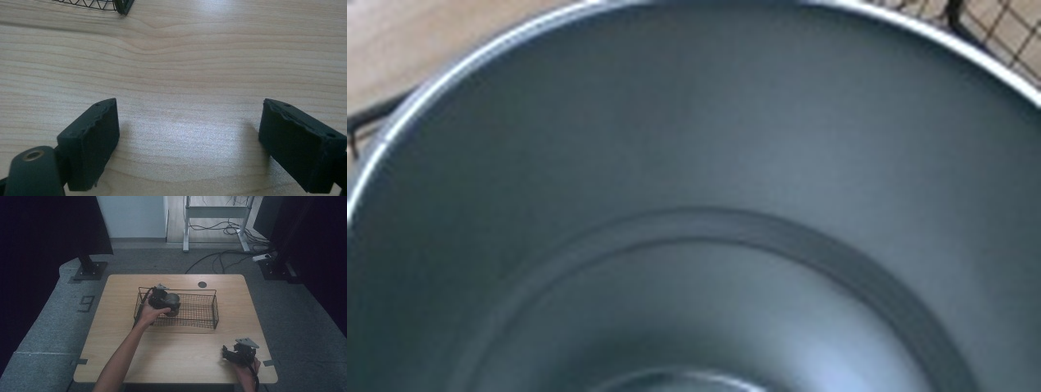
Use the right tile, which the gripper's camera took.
[INFO] depth reading for the point at 713,374: 126 millimeters
[INFO] spatial distance the point at 538,234 to the steel cup near 740,378: 44 millimeters
[INFO] real distance the point at 713,374 to the point at 992,223: 50 millimeters
[INFO] nearer the camera, the steel cup near 740,378 or the point at 798,79: the point at 798,79
